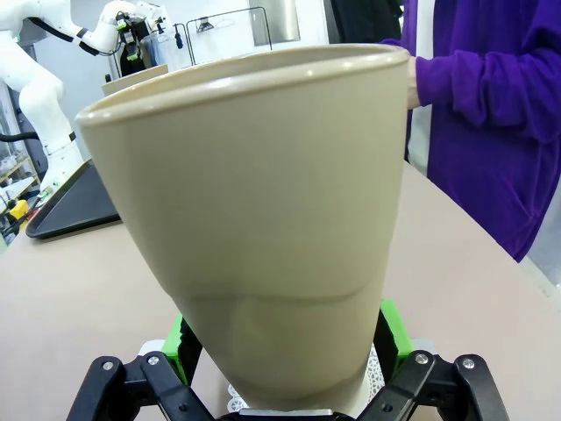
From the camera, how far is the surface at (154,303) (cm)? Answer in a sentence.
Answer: I'd say 22.9 centimeters.
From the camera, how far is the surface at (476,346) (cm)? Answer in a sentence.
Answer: I'd say 15.1 centimeters.
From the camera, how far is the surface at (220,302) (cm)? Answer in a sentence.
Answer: I'd say 7.4 centimeters.
